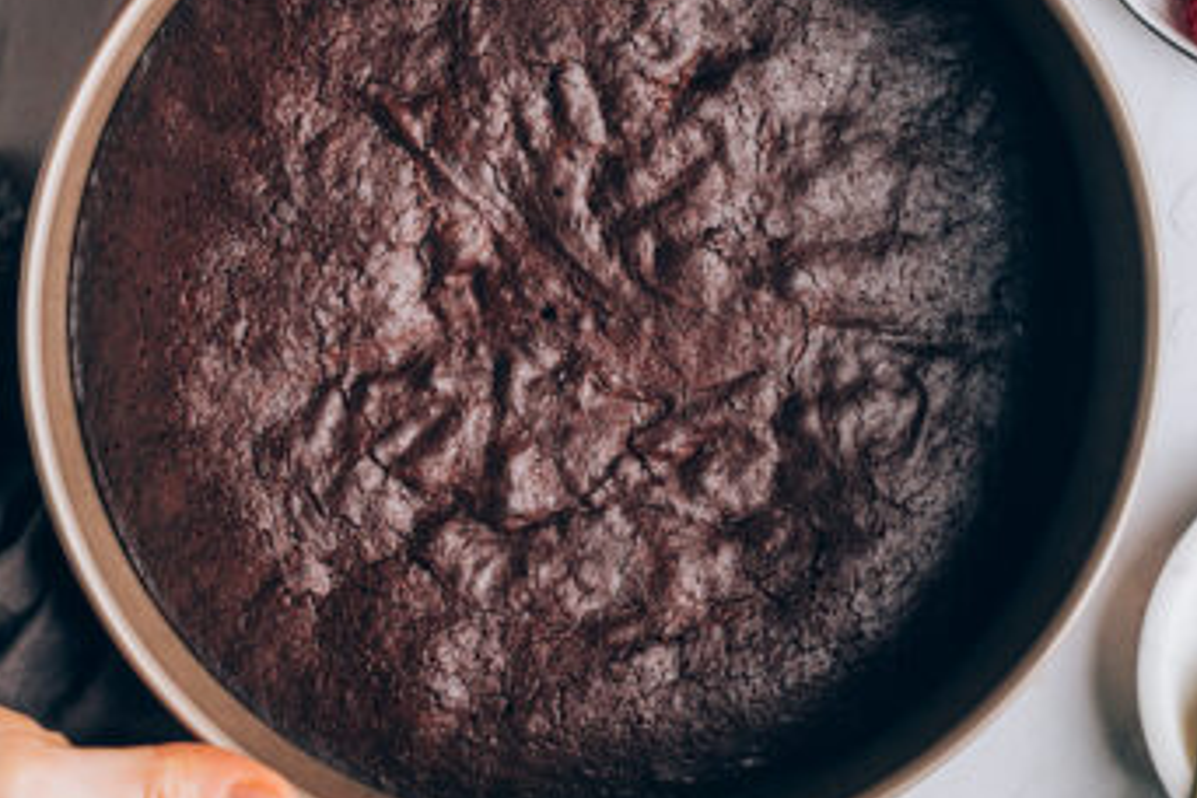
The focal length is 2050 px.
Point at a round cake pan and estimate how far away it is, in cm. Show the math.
Pixel: (925, 708)
Endpoints: (64, 540), (1146, 246)
Apparent span = sqrt((1146 - 64)^2 + (540 - 246)^2) = 1121 px
True span ≈ 23.7 cm
Depth = focal length * true span / apparent span = 2050 * 23.7 / 1121 = 43.3 cm
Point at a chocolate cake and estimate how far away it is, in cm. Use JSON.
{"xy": [579, 316], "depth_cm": 43.8}
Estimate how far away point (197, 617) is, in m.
0.438
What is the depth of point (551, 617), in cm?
43.7
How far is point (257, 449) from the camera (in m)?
0.434
